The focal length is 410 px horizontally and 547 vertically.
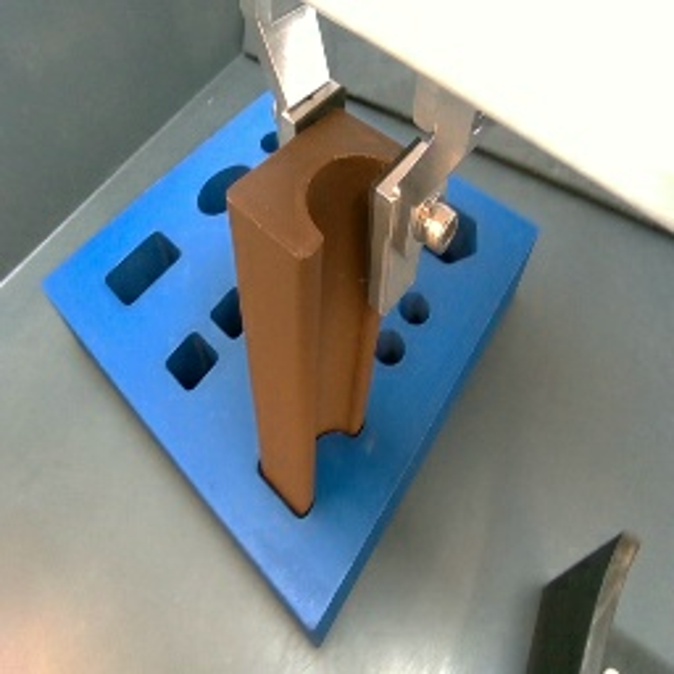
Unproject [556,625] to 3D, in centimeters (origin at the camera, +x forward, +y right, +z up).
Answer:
(18.3, 10.2, -9.7)

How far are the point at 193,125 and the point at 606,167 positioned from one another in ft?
1.360

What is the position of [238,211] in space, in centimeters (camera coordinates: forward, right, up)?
(11.1, -2.5, 2.5)

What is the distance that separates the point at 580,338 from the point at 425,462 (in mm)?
136

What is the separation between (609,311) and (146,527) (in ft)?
1.075

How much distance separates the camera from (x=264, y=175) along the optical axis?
0.383 ft

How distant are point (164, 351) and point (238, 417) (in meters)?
0.054

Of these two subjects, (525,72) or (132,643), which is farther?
(132,643)

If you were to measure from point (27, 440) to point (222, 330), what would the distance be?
14.4cm

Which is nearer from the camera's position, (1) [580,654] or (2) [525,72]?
(2) [525,72]

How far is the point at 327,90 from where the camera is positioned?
129 mm

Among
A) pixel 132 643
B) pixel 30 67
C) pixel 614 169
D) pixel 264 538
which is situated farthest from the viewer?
pixel 30 67

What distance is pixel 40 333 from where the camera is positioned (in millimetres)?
297

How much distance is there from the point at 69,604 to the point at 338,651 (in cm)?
14.4

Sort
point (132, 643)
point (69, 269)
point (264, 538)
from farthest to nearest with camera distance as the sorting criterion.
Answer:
1. point (69, 269)
2. point (132, 643)
3. point (264, 538)

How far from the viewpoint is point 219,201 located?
1.009 ft

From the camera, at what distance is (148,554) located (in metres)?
0.227

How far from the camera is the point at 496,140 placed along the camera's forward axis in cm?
36.5

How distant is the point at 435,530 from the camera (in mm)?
230

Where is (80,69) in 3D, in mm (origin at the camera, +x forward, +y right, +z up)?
(333, -204, 164)

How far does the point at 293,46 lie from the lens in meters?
0.120

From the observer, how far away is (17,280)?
322 millimetres

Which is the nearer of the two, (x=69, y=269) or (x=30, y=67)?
(x=69, y=269)
